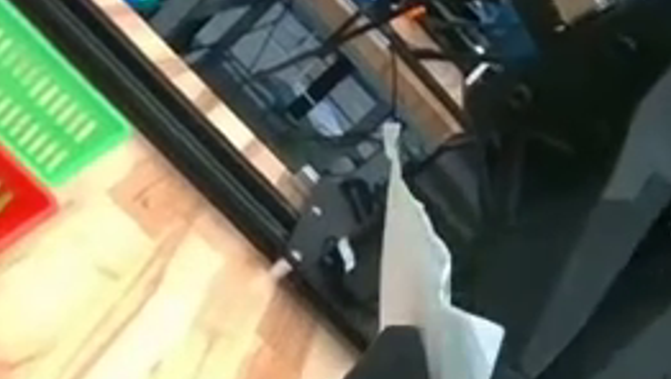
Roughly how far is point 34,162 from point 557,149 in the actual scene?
Around 14.6 inches
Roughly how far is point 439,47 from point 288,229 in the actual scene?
Around 61.2 inches
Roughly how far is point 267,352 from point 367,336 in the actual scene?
Around 4.8 inches
